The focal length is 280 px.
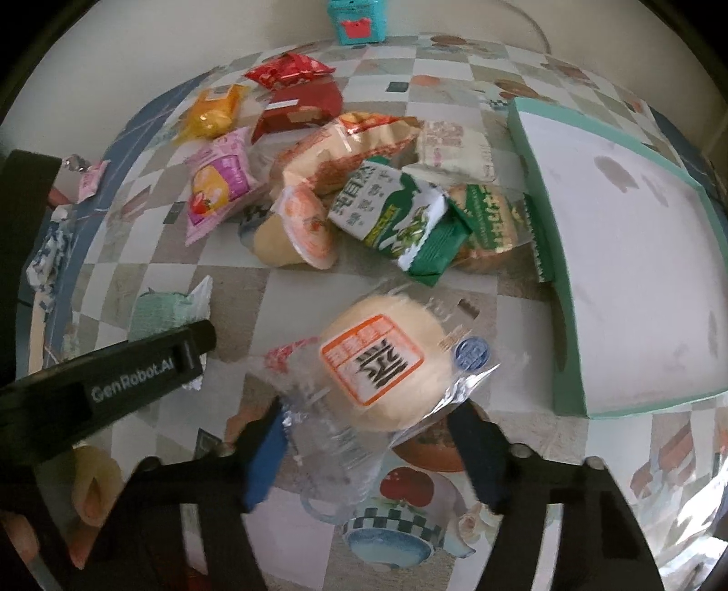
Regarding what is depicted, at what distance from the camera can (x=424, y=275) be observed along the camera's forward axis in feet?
0.397

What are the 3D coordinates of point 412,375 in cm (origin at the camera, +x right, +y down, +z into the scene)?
(1.5, 1.8, 9.2)

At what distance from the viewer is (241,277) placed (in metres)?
0.160

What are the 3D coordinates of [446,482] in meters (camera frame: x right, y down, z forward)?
(0.037, 0.078, 0.116)

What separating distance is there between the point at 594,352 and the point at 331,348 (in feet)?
0.467

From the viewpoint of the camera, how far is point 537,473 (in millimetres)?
60

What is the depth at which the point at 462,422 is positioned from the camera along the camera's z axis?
9.4 centimetres

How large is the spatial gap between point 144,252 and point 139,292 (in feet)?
0.135

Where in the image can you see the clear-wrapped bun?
(386, 363)

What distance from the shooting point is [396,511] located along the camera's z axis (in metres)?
0.114

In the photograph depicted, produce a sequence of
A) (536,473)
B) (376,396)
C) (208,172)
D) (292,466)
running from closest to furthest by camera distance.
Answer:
(536,473)
(376,396)
(292,466)
(208,172)

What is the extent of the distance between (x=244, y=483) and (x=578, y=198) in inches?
9.44

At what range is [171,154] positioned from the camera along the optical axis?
226 millimetres

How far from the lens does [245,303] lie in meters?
0.155

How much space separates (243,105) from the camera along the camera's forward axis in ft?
0.752

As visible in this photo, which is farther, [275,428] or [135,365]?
[275,428]

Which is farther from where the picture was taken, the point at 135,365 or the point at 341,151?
the point at 341,151

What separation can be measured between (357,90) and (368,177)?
0.560ft

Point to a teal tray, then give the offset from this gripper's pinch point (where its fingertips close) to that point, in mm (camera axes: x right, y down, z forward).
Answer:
(563, 318), offset (94, -37, -17)
